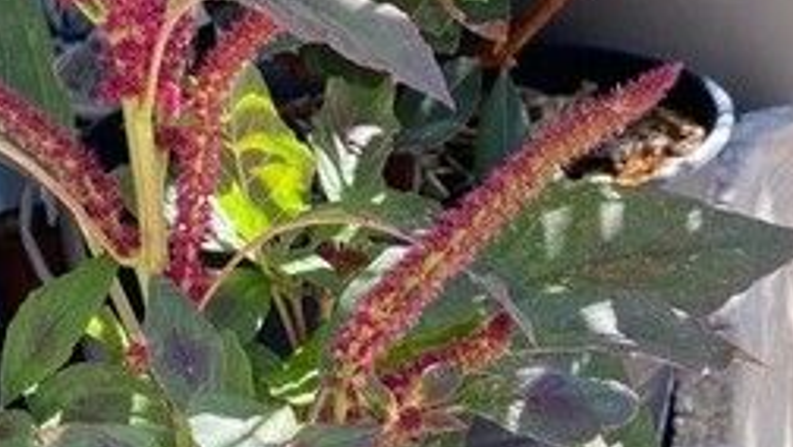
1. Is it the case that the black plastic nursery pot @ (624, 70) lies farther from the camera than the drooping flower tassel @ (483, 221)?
yes
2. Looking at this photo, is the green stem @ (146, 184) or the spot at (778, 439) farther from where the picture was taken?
the spot at (778, 439)
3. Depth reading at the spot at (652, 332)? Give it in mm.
around 1120mm
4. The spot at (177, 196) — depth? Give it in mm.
around 1161mm
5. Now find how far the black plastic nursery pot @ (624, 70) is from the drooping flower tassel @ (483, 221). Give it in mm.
around 698mm
